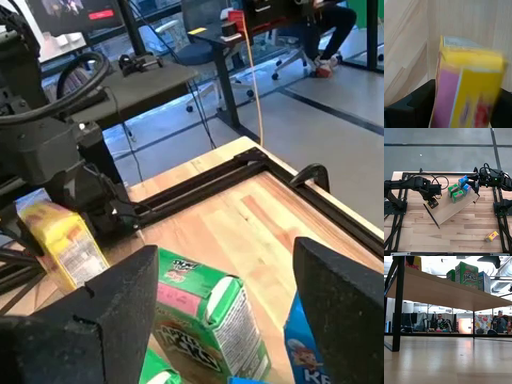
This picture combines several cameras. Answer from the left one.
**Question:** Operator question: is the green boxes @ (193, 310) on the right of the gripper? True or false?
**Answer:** False

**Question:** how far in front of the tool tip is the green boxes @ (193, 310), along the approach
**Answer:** Around 7.0 cm

